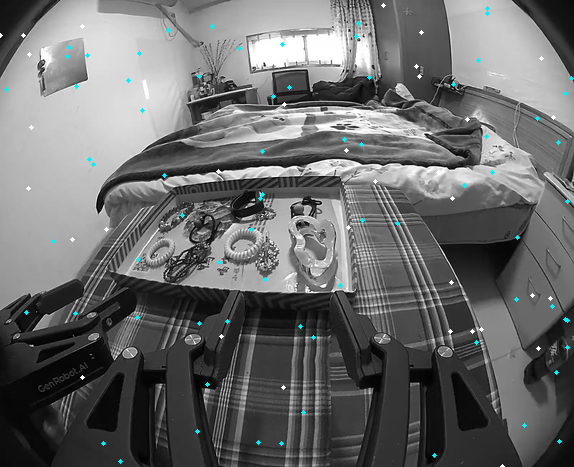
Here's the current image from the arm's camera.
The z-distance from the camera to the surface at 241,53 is 192.1 cm.
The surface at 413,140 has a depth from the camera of 77.1 cm.
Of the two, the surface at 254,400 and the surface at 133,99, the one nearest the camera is the surface at 254,400.
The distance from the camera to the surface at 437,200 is 51.2 cm.
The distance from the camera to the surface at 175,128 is 187.1 cm.
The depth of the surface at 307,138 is 77.6 cm.
